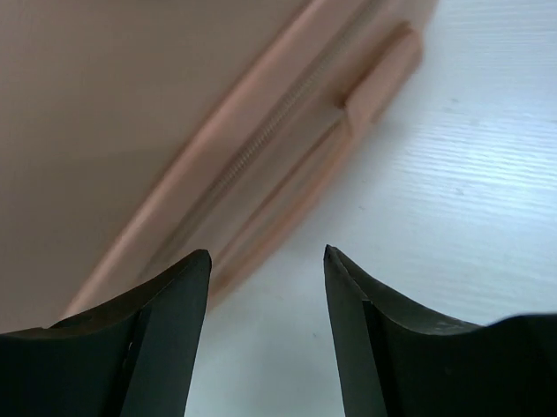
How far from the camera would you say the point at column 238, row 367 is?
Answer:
9.8 inches
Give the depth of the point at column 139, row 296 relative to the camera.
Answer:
3.7 inches
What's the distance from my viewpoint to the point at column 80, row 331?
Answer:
2.6 inches
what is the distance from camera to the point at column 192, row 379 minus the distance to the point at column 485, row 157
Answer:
2.0 inches
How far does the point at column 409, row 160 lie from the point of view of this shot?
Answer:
8.9 inches
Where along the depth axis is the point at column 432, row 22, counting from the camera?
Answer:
9.1 inches
